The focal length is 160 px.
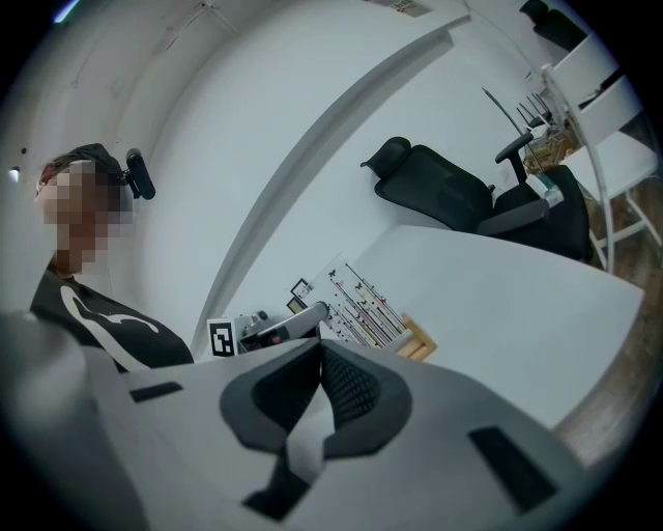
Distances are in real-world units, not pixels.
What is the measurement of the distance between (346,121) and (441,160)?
617mm

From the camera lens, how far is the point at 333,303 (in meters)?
0.23

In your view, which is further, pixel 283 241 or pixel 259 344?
pixel 283 241

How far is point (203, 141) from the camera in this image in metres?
0.82

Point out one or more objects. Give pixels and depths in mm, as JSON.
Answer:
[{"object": "holder", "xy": [420, 339], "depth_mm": 178}, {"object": "card", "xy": [357, 306], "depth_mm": 216}]

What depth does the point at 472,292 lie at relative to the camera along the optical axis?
18.0cm

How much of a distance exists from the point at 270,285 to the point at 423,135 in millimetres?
1511

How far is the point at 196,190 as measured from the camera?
94.0cm

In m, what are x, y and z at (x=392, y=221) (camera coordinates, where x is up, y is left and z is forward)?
(0.270, -0.400, 0.915)

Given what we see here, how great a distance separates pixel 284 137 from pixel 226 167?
455 millimetres

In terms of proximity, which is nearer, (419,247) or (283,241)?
(419,247)

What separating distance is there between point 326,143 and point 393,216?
62.2 cm

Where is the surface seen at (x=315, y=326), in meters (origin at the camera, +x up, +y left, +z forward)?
(-0.087, 0.017, 0.213)

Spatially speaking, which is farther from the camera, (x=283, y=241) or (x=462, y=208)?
(x=283, y=241)

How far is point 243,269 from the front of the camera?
1217 millimetres

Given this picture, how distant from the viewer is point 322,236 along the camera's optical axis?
3.357 feet

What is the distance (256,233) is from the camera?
110.5 cm

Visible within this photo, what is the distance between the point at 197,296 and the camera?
4.069ft
